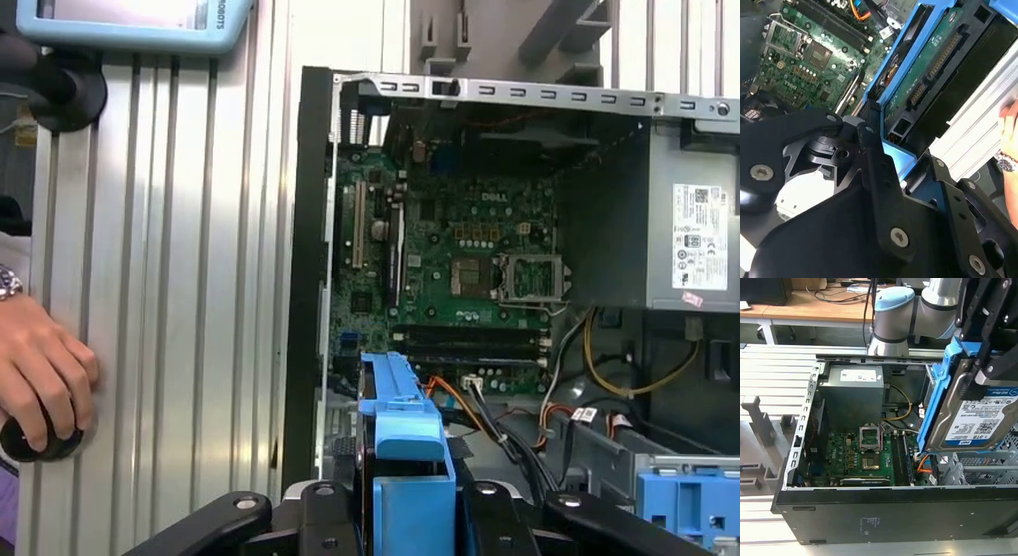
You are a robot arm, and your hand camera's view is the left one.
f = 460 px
**Tell me the distance from the viewpoint to the blue rail at (406, 452). Measure in cm.**
12.1

**Given pixel (367, 160) and pixel (585, 525), return the one closer to the camera.**
pixel (585, 525)

**Depth of pixel (647, 401) from the viewer, in cm?**
46.6

**Is distance camera to pixel (635, 312) smaller than 23 centimetres? Return a boolean.**
false

**What is the true 3D distance from pixel (367, 160) to the blue rail at (406, 452), in cm?**
38.7

**What's the distance to pixel (413, 457) from the camera position, in cm?**
12.1

**Check whether the distance from the camera to pixel (356, 73) exceeds 80 centimetres. Return a boolean.**
false

